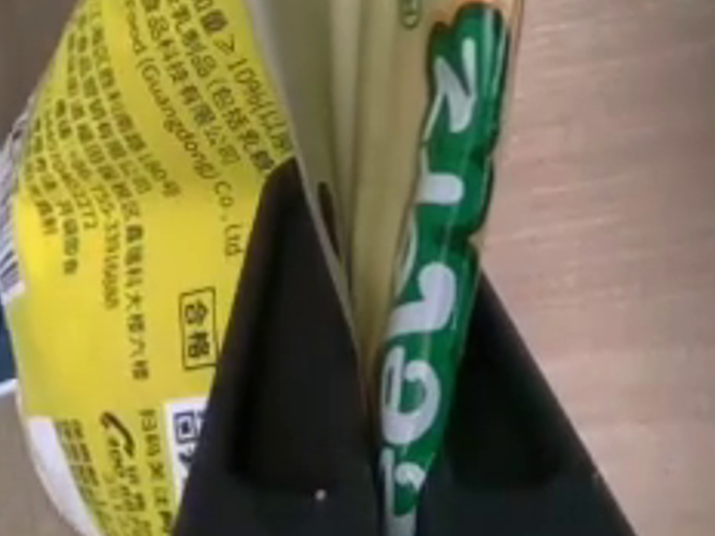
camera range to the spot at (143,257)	5 inches.
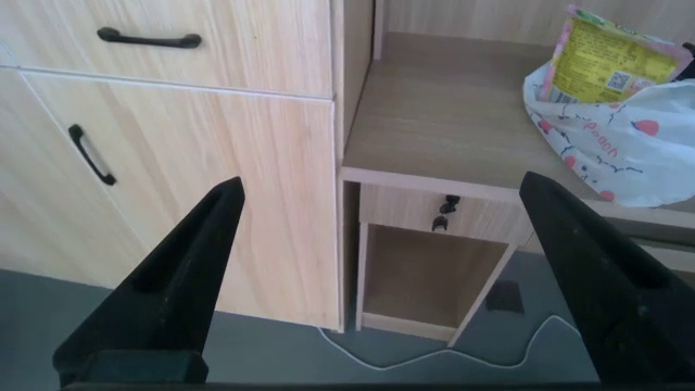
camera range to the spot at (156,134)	21 inches.
